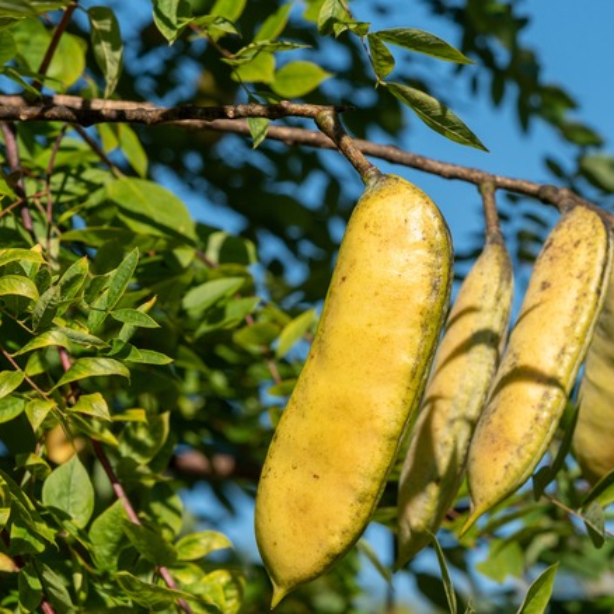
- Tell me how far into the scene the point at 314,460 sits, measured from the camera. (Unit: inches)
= 23.3
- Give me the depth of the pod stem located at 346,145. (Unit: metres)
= 0.614
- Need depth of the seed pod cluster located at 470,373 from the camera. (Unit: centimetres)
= 65.8
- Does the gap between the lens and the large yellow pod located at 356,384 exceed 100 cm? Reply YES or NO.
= NO
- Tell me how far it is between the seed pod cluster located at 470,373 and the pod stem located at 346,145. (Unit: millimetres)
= 106
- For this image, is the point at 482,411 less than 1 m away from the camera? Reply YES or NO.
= YES
